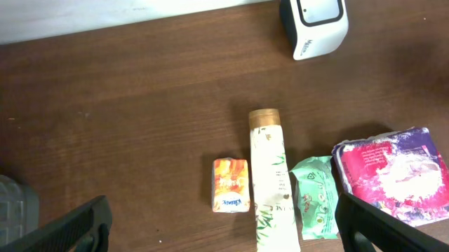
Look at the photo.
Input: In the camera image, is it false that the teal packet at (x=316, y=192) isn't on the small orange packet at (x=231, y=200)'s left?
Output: No.
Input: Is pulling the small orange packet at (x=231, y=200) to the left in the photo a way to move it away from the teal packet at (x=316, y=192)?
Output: Yes.
